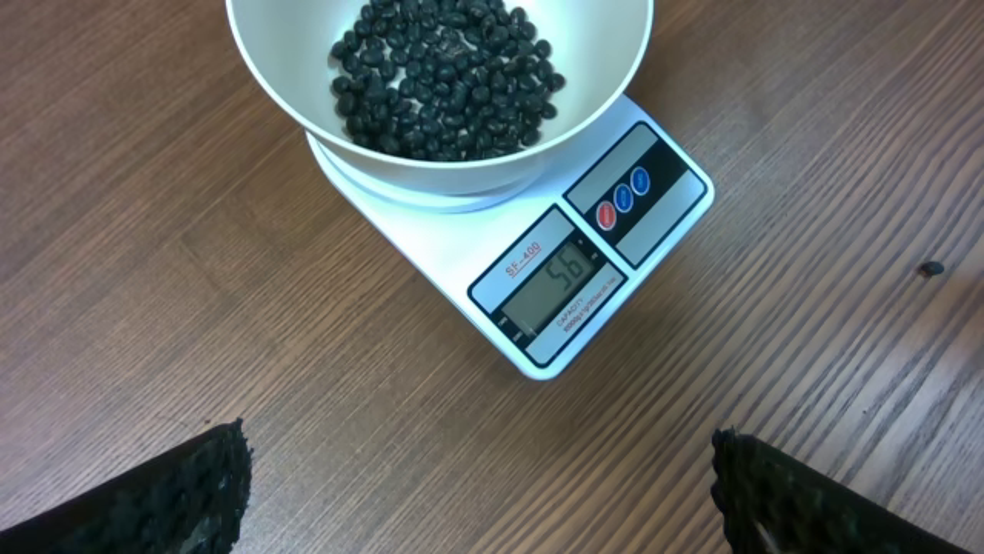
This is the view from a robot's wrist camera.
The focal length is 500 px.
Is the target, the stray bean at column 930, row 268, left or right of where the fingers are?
right

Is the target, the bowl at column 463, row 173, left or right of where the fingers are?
left

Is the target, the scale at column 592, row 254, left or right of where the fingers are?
right

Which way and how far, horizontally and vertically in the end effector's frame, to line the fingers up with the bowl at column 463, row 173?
1.0 centimetres left, 2.7 centimetres up

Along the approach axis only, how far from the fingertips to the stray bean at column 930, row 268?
about 19.8 centimetres

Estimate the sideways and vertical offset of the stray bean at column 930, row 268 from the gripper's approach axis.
26.2 centimetres right, 5.2 centimetres down

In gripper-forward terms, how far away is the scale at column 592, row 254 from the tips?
about 17.0 centimetres

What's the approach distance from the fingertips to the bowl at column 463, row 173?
about 10.9 centimetres

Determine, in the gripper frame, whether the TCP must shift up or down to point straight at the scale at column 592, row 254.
down

